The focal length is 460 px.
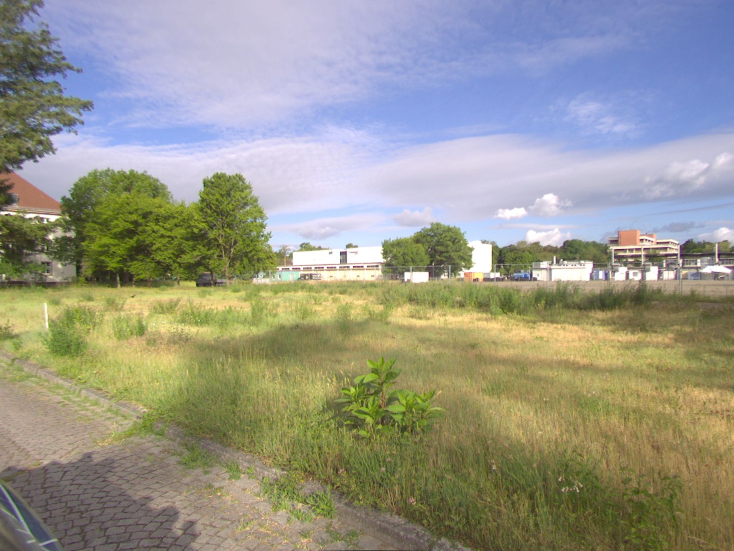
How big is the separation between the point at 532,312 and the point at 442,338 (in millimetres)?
6074

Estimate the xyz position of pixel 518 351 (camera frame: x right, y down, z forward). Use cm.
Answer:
(298, 144, 895)

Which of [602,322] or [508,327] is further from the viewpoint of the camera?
[602,322]

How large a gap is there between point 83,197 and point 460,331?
72.9 m

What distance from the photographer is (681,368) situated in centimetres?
696

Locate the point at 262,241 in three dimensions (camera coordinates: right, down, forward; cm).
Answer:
(-1086, -344, 4791)

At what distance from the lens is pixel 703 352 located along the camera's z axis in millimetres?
7946

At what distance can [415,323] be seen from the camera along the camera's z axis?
46.2 feet

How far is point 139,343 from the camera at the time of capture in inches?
348

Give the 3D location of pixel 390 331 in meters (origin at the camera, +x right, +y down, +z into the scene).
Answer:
(0.57, 1.33, 11.18)

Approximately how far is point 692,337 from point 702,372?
3293mm

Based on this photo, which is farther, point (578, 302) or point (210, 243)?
point (210, 243)

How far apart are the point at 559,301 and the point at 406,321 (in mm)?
5103

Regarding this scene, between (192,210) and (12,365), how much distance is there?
41962 mm

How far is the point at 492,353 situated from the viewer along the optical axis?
8.73 metres

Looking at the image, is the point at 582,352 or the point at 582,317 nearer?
the point at 582,352

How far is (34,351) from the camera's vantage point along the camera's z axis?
925 cm

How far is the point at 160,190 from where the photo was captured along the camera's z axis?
72.1 metres

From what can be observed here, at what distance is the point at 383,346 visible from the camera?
962 cm

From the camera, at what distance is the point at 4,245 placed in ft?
147

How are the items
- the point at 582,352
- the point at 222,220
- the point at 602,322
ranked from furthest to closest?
the point at 222,220 > the point at 602,322 > the point at 582,352

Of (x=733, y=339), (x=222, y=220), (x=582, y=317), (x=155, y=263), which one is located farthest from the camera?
(x=155, y=263)

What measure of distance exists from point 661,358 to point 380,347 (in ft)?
16.5
